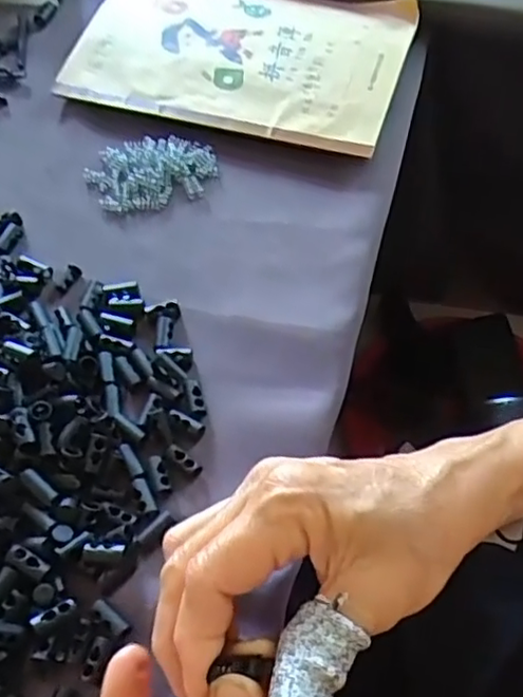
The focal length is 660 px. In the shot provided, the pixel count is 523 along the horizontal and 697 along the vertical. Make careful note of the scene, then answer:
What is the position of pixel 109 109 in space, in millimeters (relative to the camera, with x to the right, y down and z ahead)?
(-95, -149, 445)

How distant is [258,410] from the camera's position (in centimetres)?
33.2

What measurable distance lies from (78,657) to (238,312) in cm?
18.5

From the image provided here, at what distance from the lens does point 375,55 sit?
1.469 ft

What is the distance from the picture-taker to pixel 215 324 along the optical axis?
1.175 ft

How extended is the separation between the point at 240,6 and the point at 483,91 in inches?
7.30

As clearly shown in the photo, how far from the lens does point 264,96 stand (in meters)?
0.435

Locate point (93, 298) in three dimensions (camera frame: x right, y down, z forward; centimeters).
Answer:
(-8.9, -2.6, 36.7)

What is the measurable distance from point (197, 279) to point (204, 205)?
0.056 meters

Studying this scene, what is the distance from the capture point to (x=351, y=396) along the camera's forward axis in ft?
2.276

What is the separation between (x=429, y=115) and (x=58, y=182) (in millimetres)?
293

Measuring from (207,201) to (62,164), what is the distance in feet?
0.312

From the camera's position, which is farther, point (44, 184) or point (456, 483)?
point (44, 184)

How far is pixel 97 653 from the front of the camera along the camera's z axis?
26.5cm

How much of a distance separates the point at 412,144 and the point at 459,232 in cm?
14.5

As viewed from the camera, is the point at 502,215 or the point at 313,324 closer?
the point at 313,324

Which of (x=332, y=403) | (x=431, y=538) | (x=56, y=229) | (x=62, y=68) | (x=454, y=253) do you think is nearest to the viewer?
(x=431, y=538)

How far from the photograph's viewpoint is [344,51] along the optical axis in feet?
1.498

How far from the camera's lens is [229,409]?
33.1 cm

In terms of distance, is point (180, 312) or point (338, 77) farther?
point (338, 77)

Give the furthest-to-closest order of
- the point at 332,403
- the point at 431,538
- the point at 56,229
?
the point at 56,229, the point at 332,403, the point at 431,538

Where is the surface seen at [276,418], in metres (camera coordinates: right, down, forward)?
(0.008, 0.035, 0.326)

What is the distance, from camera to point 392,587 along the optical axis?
0.205 meters
